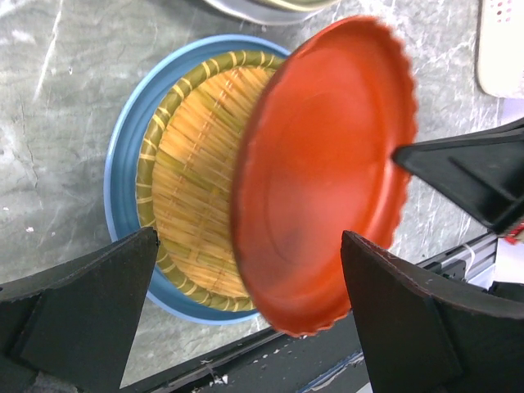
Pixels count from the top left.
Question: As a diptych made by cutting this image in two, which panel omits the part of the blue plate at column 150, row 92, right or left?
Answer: right

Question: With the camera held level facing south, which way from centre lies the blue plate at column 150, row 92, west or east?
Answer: east

